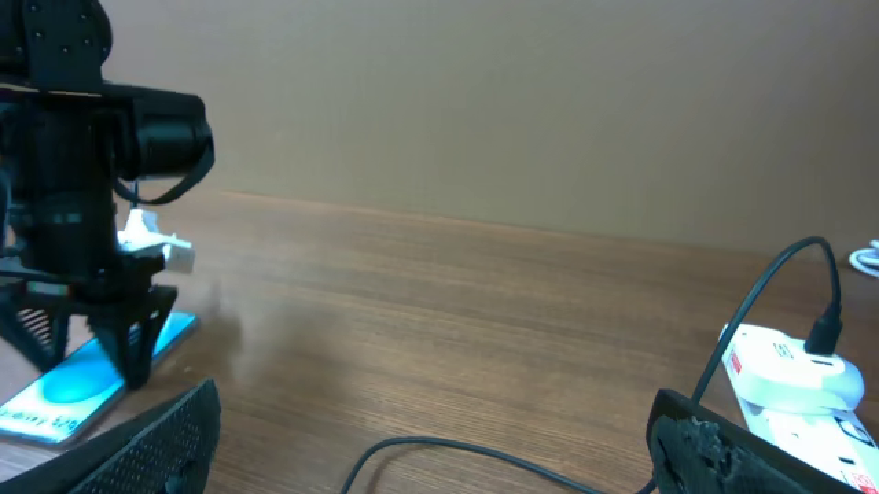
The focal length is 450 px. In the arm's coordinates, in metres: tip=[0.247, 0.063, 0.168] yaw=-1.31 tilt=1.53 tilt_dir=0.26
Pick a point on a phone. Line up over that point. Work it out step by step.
Phone: at (69, 391)
Where the gripper would land: below the picture
Offset right in the picture ~ -0.270 m
Offset up in the picture ~ 0.171 m
Picture right, in the arm's axes = (cos(yaw), sin(yaw)) = (cos(-1.31), sin(-1.31)) = (0.258, -0.966)
Picture up, in the arm's axes = (-sin(yaw), cos(yaw)) = (0.966, 0.258)
Move = offset right * picture right + offset up * picture up = -0.270 * (0.258, -0.966) + 0.171 * (0.966, 0.258) = (0.096, 0.305) m
New position = tip + move = (0.247, 0.063) + (0.096, 0.305) = (0.343, 0.368) m
Distance to move = sqrt(0.096**2 + 0.305**2) = 0.320 m
Lined up to begin with (within 0.02 m)? 0.320 >= 0.02, so no
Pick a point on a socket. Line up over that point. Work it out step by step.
Socket: at (789, 391)
Where the gripper would land: below the picture
Offset right in the picture ~ 0.229 m
Offset up in the picture ~ 0.145 m
Picture right, in the arm's axes = (cos(yaw), sin(yaw)) = (cos(-1.31), sin(-1.31)) = (0.258, -0.966)
Picture up, in the arm's axes = (-sin(yaw), cos(yaw)) = (0.966, 0.258)
Move = offset right * picture right + offset up * picture up = 0.229 * (0.258, -0.966) + 0.145 * (0.966, 0.258) = (0.199, -0.184) m
New position = tip + move = (0.247, 0.063) + (0.199, -0.184) = (0.446, -0.121) m
Distance to move = sqrt(0.199**2 + (-0.184)**2) = 0.271 m
Lined up to begin with (within 0.02 m)? 0.271 >= 0.02, so no
